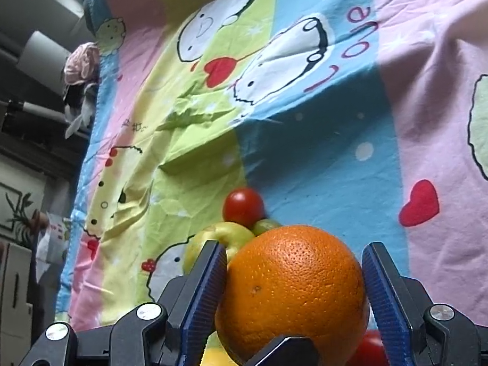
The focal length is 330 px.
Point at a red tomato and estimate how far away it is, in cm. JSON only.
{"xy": [244, 205], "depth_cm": 21.6}
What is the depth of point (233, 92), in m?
0.292
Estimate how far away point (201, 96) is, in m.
0.327
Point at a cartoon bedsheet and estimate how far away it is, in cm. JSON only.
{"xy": [317, 21], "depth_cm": 26.4}
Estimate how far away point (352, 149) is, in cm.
20.5
